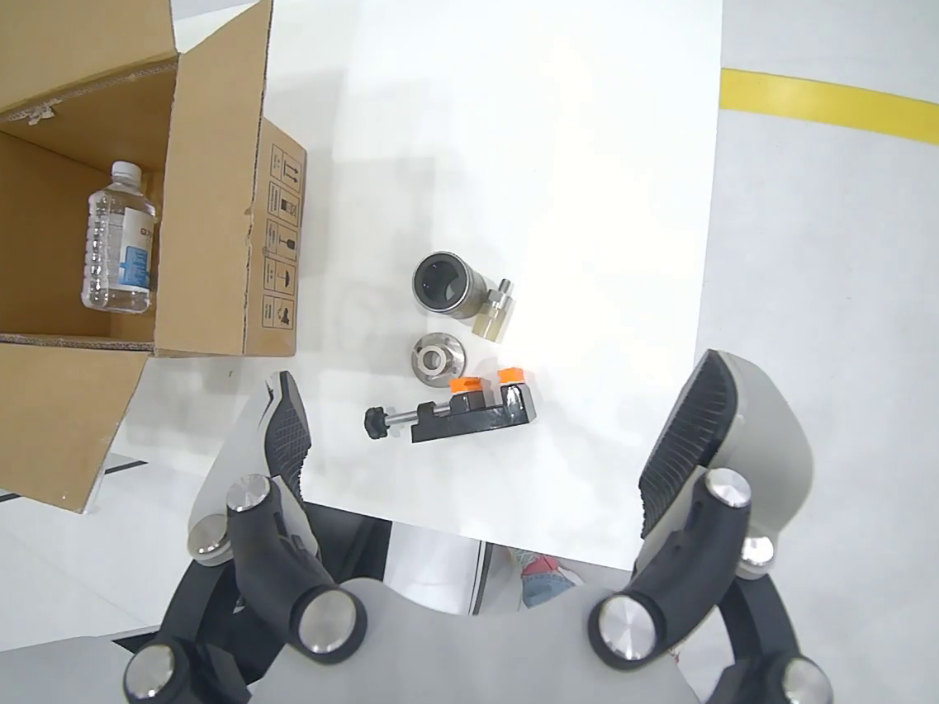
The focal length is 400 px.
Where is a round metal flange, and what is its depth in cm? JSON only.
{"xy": [438, 358], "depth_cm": 39.9}
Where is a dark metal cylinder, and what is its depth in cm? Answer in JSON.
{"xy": [447, 286], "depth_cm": 35.4}
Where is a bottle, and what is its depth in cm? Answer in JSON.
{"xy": [118, 242], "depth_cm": 45.7}
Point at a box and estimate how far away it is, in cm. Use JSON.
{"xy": [208, 163], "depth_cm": 26.5}
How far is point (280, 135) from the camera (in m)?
0.397
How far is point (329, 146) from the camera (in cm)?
44.5
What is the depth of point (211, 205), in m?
0.262
